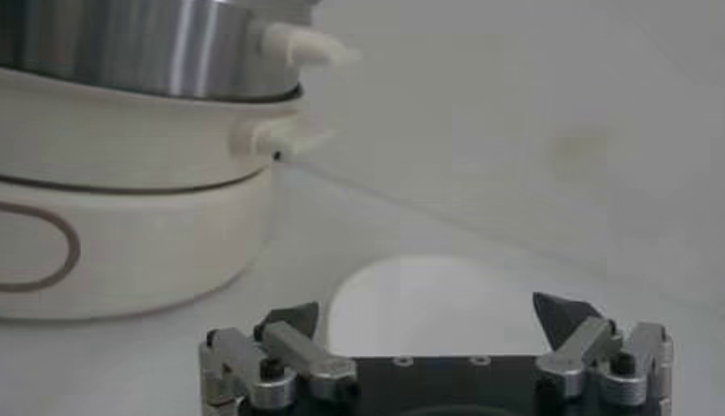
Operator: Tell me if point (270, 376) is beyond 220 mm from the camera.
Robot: no
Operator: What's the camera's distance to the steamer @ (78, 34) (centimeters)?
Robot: approx. 26.5 cm
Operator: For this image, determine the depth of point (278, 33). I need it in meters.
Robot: approx. 0.322 m
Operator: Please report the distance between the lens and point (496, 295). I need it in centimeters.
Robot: approx. 48.9 cm
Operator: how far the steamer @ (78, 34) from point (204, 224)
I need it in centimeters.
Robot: approx. 13.6 cm
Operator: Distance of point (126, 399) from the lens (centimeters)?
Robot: approx. 29.6 cm
